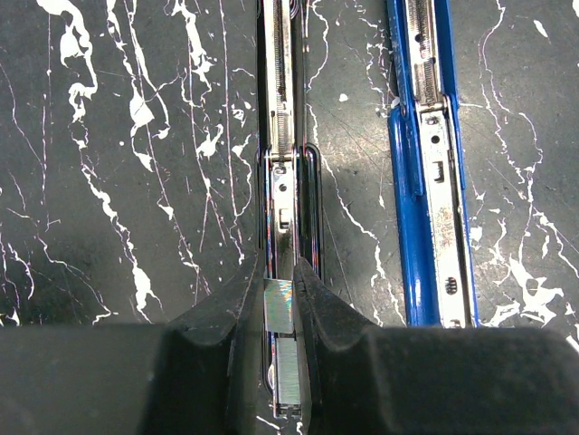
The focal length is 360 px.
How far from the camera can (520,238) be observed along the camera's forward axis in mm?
189

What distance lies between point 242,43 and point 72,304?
20.1 centimetres

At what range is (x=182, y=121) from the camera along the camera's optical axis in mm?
212

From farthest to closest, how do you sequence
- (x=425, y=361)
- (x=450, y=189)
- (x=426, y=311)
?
(x=426, y=311) > (x=450, y=189) > (x=425, y=361)

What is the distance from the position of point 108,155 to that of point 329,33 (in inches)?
5.97

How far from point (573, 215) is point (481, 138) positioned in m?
0.06

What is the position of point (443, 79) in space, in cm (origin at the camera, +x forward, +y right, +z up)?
(16.5, 7.5, 6.6)

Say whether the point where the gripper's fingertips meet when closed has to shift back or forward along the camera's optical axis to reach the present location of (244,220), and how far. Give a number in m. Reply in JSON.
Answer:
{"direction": "forward", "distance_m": 0.063}

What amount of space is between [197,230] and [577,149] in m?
0.21

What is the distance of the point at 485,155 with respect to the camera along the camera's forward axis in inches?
7.37

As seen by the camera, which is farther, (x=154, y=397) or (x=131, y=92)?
(x=131, y=92)

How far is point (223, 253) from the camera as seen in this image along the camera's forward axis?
0.711 feet

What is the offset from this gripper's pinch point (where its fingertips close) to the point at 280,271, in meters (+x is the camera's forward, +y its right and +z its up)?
(0.032, 0.000, -0.007)

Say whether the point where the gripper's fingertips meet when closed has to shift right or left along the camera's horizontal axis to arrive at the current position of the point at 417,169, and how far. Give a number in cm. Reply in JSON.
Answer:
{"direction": "right", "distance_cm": 6.6}

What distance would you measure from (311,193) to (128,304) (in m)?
0.14

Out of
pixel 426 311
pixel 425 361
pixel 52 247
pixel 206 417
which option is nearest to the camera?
pixel 425 361

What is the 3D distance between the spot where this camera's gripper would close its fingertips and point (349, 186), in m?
0.07

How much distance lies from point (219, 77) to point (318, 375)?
19.2cm

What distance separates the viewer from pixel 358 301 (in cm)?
20.7

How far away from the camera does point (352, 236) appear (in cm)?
20.3

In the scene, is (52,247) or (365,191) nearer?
(365,191)

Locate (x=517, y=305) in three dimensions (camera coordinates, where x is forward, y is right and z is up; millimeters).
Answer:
(193, 129, -47)

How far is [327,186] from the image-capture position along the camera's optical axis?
20.3 centimetres

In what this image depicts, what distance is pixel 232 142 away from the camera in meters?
0.21

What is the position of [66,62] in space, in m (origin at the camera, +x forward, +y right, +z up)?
(0.219, -0.136, 0.099)

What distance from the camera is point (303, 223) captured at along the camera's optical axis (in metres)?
0.19

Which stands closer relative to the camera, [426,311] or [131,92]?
[426,311]
